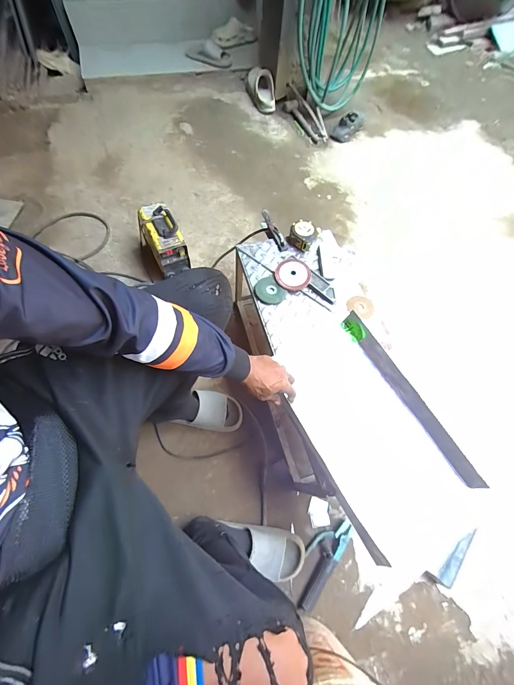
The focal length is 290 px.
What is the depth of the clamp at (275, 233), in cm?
86.4
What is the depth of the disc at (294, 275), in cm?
77.3
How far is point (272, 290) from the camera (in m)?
0.756
